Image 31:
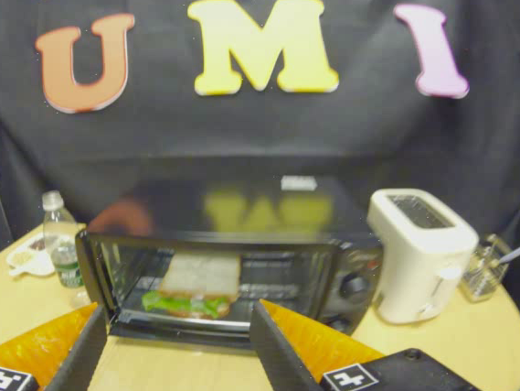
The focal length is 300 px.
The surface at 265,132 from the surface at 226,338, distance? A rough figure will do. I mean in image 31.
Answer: Close to 539 millimeters.
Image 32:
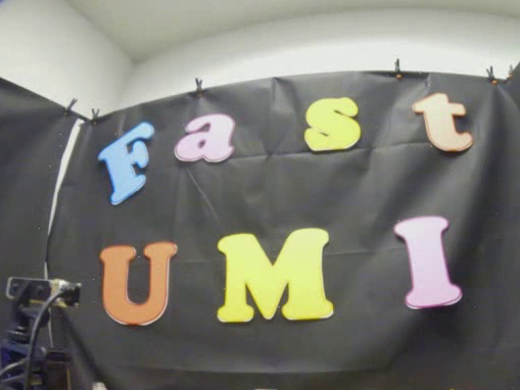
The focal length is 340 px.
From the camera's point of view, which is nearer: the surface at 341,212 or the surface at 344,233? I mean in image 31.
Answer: The surface at 344,233.
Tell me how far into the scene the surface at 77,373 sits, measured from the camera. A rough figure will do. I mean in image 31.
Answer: Its depth is about 75 millimeters.
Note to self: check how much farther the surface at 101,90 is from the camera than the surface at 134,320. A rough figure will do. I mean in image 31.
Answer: 303 millimeters farther.
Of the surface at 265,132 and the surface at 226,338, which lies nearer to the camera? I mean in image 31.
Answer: The surface at 226,338, by the look of it.
